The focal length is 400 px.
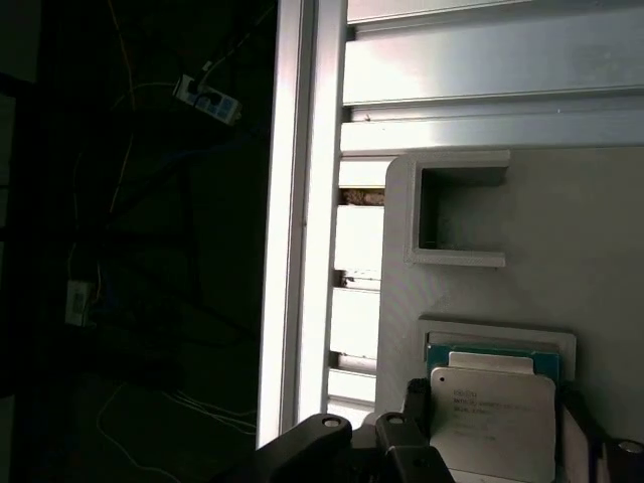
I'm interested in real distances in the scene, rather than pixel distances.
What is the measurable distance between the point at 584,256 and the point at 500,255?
3.5 centimetres

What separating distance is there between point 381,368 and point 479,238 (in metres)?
0.066

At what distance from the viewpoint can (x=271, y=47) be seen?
3.577 ft

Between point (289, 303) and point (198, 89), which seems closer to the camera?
point (289, 303)

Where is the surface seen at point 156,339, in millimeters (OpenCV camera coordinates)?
(-498, 275, 1209)

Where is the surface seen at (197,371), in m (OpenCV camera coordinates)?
(-0.354, 0.355, 1.149)

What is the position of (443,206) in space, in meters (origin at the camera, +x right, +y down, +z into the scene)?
(0.050, -0.017, 0.163)

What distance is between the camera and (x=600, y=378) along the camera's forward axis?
0.139 m

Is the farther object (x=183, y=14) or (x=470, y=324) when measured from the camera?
(x=183, y=14)

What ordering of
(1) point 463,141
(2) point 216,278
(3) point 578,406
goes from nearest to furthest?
(3) point 578,406, (1) point 463,141, (2) point 216,278

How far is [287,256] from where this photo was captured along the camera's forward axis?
0.188 metres

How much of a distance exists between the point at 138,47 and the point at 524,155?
143.6 centimetres

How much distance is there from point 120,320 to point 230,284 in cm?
43.2

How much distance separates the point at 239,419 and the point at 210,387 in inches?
4.81

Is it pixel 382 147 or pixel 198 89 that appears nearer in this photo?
pixel 382 147

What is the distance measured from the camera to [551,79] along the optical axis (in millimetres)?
157

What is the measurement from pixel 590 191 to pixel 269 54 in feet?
3.620

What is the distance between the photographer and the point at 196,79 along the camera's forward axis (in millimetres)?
1186

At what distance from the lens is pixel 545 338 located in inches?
5.69

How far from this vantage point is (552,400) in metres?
0.148

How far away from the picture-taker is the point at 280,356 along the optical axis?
0.185 meters

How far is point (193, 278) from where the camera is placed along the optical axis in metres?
1.164

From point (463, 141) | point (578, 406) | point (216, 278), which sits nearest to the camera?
point (578, 406)
